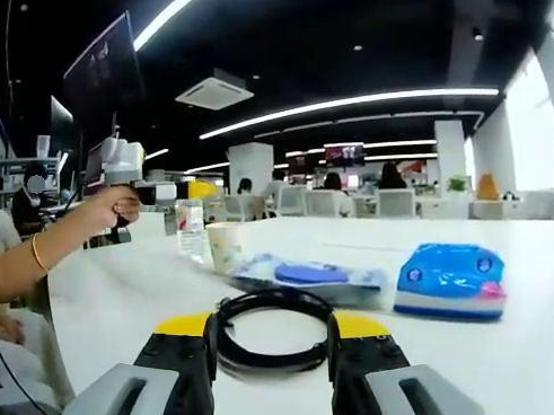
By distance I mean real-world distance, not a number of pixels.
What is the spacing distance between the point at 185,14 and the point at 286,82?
2185mm

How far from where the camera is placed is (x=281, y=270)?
33.9cm

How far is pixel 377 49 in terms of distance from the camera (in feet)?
8.21

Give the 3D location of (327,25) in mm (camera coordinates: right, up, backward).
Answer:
(606, 2111, -2146)

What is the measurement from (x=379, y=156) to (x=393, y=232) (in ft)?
16.16

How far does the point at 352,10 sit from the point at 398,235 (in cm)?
251.7

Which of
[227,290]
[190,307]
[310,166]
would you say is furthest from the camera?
[310,166]

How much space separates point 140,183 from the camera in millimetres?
331

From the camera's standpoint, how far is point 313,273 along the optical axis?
0.32 meters

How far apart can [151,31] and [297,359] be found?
2.86 meters

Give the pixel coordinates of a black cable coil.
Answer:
(271,329)

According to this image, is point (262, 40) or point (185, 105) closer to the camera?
point (262, 40)

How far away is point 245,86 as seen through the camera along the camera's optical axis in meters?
3.66

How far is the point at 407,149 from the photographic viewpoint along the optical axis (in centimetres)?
485.1

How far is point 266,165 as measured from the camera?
5.20 meters

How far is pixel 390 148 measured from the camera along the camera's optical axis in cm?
495.7

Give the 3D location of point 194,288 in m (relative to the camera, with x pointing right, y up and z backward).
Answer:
(-0.122, -0.121, -0.329)

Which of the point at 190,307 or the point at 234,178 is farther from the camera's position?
the point at 234,178
